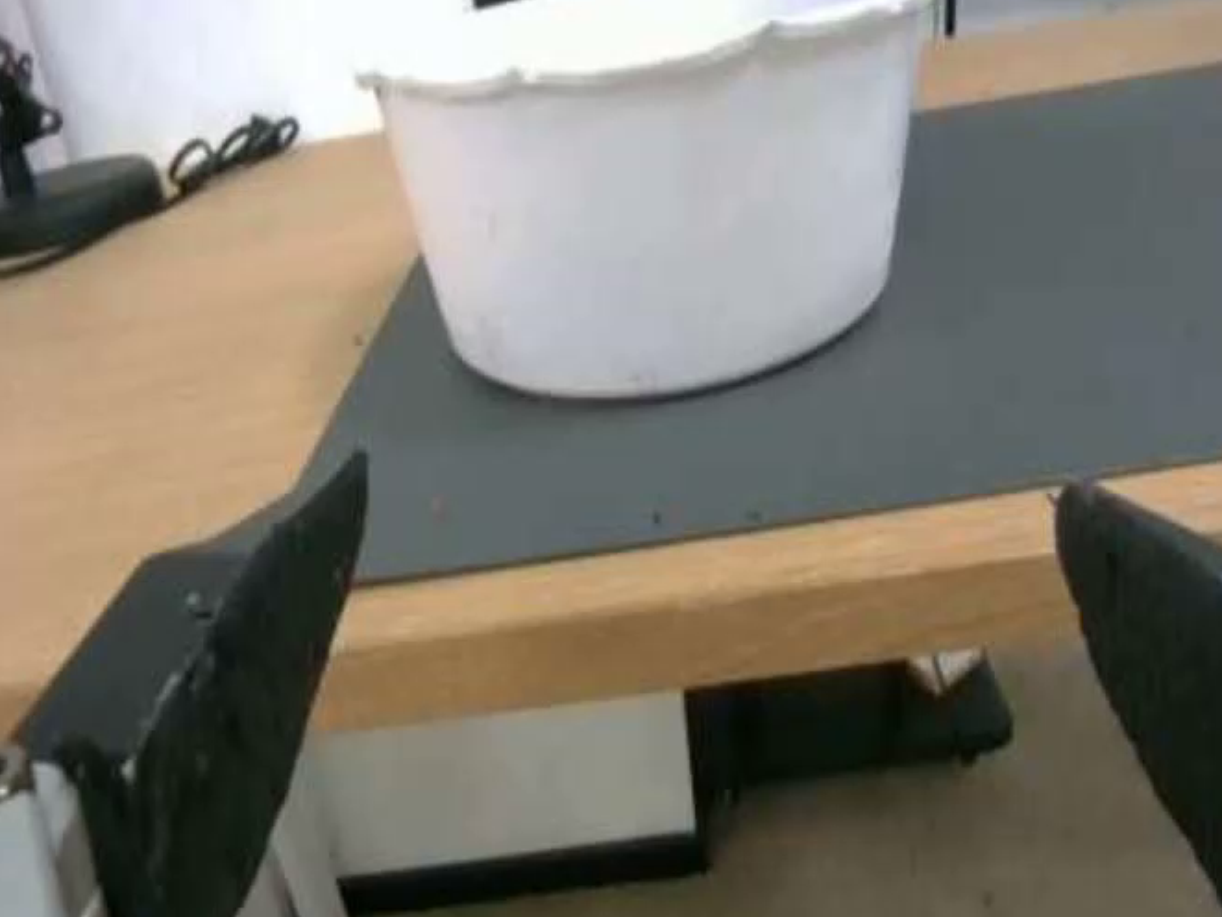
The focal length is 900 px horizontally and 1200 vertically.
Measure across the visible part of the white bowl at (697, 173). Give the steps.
Physical span: about 17.6 cm
Edges: (420, 239), (906, 124)
Apparent span = sqrt((906 - 420)^2 + (239 - 124)^2) = 499 px
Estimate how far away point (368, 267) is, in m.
0.500
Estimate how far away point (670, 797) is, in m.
1.153
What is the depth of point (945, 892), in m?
1.110
